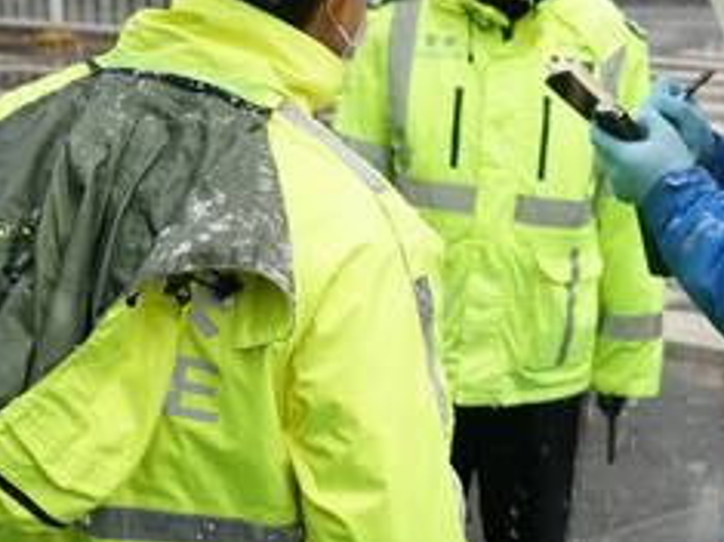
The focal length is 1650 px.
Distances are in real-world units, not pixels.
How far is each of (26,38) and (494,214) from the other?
19385mm

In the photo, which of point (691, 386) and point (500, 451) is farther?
point (691, 386)

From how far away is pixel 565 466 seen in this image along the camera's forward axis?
365 cm

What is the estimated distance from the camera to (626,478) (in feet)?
18.5

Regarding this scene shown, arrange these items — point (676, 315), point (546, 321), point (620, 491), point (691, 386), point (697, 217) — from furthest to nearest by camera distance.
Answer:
point (676, 315), point (691, 386), point (620, 491), point (546, 321), point (697, 217)

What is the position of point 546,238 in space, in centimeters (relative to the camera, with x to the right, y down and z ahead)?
(40, -7, 354)

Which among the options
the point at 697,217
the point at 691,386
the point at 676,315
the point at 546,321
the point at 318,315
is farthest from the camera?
the point at 676,315

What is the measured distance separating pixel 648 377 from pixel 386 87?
2.97 feet

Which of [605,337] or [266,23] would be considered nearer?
[266,23]

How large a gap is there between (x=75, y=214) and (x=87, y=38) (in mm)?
20698

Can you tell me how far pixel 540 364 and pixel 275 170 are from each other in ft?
6.16

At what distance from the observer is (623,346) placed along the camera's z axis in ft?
12.2

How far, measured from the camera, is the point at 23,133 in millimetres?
1863

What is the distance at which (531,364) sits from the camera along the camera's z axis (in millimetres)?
3525

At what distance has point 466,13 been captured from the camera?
11.7ft

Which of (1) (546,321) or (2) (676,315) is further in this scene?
(2) (676,315)

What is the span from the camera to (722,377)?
6920mm

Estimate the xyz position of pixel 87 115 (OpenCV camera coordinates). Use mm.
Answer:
(-291, -167, 1817)

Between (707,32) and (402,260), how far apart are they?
921 inches

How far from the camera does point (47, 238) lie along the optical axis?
174 cm

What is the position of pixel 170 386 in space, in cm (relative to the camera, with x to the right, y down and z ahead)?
(-19, 12, 174)

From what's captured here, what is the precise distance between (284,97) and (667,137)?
84 cm

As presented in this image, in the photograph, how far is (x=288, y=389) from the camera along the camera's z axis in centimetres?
173
